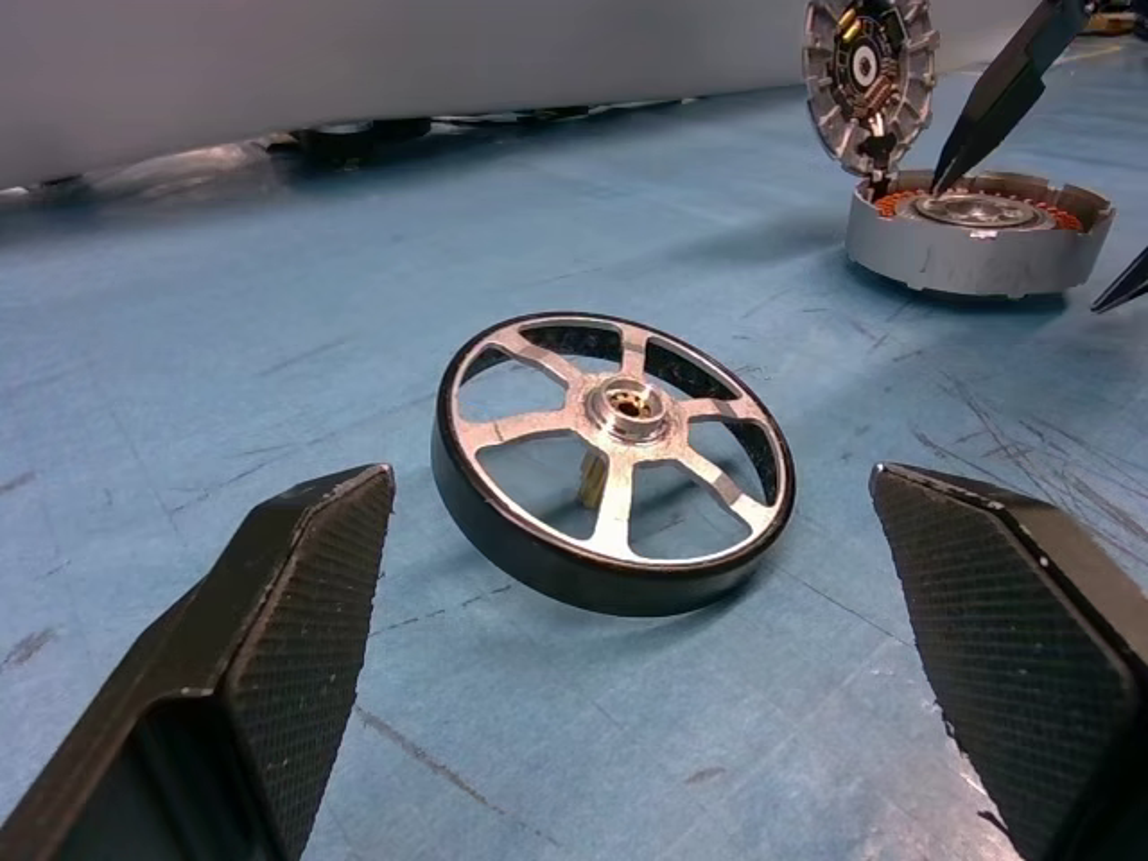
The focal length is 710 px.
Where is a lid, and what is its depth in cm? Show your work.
Location: (867, 54)
Endpoints: (808, 89), (931, 89)
Size in pixels = 931 − 808 = 123 px
True size ≈ 5.0 cm
Distance = focal length × true size / size in pixels = 710 × 5.0 / 123 = 28.9 cm
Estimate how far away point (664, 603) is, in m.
0.14
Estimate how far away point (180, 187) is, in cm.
43.2
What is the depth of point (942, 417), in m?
0.21
